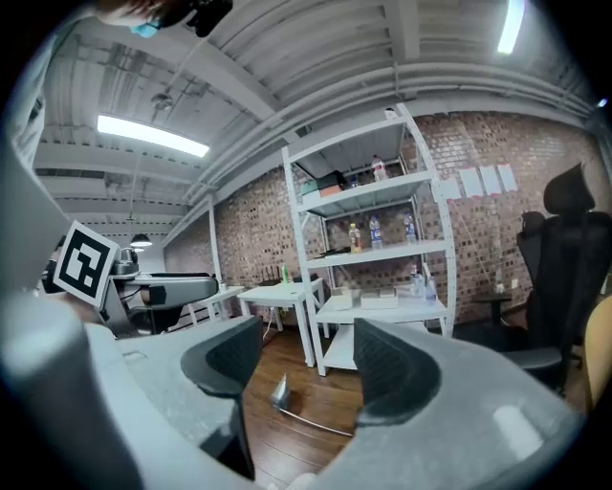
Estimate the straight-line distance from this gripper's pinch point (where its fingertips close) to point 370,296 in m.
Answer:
1.02

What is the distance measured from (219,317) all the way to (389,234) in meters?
2.98

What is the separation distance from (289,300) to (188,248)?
3.79 m

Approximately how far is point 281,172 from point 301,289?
5.060ft

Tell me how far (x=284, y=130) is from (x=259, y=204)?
1.06 m

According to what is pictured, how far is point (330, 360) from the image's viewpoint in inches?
38.71

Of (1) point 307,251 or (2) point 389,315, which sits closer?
(2) point 389,315

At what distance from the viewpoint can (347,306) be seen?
3.256 feet

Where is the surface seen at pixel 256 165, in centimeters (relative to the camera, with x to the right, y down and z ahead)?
(-80.1, -128.1, 204.6)

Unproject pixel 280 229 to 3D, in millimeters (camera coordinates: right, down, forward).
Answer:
(-355, -222, 1889)

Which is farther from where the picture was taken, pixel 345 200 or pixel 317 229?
pixel 317 229

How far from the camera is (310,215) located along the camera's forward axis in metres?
1.69

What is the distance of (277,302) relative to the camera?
4.012 ft

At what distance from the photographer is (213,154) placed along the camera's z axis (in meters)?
1.93

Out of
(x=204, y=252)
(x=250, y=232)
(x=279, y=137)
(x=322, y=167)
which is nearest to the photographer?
(x=322, y=167)

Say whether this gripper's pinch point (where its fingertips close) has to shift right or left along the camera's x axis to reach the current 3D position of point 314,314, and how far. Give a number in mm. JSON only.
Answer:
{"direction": "right", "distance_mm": 57}

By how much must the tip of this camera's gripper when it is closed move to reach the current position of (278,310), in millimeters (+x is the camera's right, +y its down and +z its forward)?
(-397, 861, 1815)

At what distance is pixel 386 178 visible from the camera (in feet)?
3.16

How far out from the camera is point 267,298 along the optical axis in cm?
124.9

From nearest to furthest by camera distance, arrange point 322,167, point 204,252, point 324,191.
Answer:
point 324,191 < point 322,167 < point 204,252

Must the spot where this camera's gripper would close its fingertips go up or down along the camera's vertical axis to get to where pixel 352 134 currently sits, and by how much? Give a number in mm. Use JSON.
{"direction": "up", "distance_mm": 817}

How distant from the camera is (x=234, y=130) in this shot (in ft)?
5.25

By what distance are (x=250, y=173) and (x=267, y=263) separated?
1475mm

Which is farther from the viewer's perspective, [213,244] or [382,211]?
[213,244]

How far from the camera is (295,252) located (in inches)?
70.65

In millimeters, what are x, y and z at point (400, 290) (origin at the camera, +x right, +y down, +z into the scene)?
(819, 393, 1119)

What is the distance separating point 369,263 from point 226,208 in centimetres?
253.1
